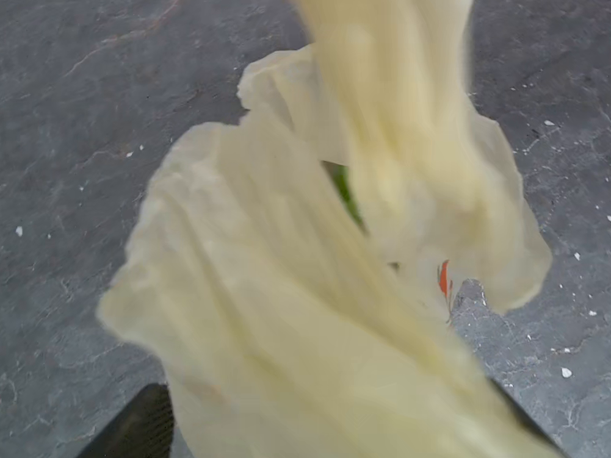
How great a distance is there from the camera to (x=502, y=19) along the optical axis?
452 millimetres

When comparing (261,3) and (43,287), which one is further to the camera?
(261,3)

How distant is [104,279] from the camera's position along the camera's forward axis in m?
0.42

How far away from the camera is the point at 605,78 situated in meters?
0.42

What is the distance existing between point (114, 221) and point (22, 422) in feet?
0.59

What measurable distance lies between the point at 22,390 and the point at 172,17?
402mm

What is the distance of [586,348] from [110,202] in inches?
18.56

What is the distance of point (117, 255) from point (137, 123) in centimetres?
14.0

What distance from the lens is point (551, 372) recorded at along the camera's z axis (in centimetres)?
36.2

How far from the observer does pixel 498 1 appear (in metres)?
0.46

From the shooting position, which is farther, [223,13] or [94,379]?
[223,13]

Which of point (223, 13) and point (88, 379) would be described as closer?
point (88, 379)

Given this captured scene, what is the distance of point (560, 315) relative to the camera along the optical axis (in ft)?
1.22

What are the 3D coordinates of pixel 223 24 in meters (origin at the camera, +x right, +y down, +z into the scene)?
(-0.100, -0.236, 0.484)

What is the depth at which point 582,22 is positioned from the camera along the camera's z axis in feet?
1.45

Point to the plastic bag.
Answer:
(304, 336)

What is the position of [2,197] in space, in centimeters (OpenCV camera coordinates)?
(-32.4, -3.4, 45.2)

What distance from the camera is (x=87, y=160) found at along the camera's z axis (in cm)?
45.4
